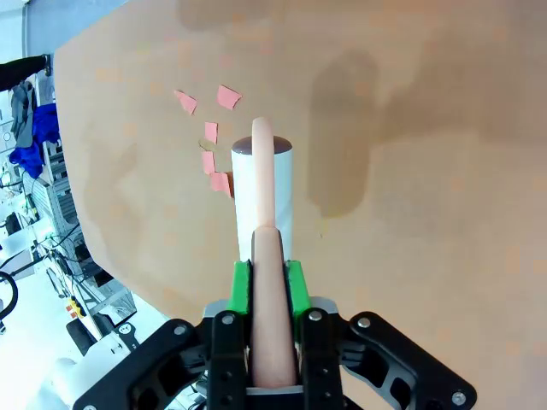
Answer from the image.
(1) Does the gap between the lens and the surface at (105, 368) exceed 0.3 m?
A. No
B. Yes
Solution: B
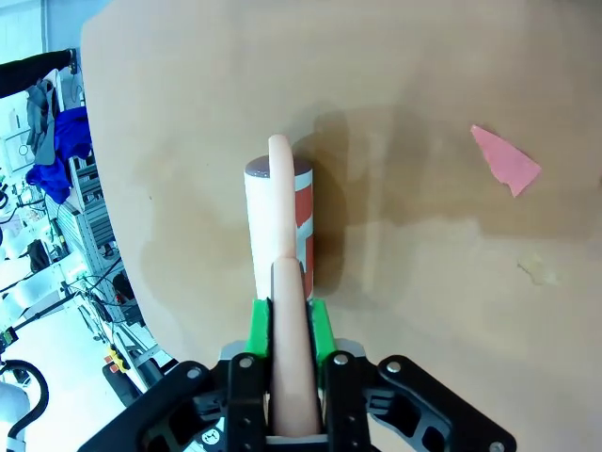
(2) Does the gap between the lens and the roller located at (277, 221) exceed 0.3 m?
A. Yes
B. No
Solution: B
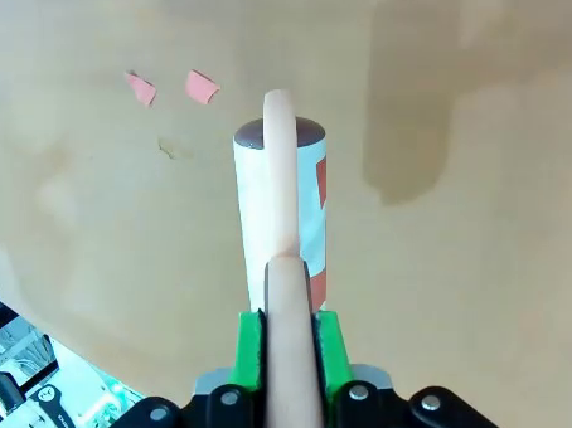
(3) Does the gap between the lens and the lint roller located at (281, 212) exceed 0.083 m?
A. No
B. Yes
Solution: B
